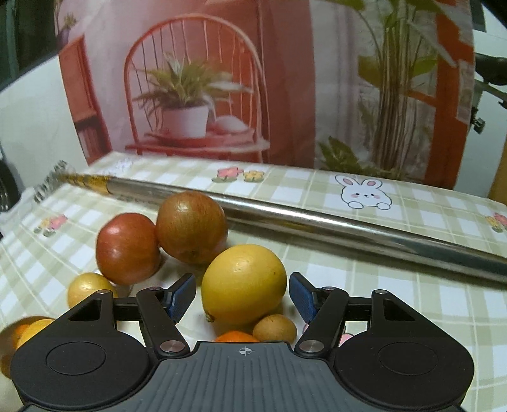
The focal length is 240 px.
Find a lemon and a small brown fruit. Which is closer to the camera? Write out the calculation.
Lemon: pixel (243, 285), depth: about 14.2 cm
Small brown fruit: pixel (190, 221), depth: about 18.4 cm
Comparison: 14.2 < 18.4
Closer to the camera: lemon
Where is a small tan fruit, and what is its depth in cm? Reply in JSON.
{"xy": [275, 326], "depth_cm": 13.7}
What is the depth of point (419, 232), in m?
0.211
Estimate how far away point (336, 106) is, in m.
0.438
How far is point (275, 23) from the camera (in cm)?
35.7
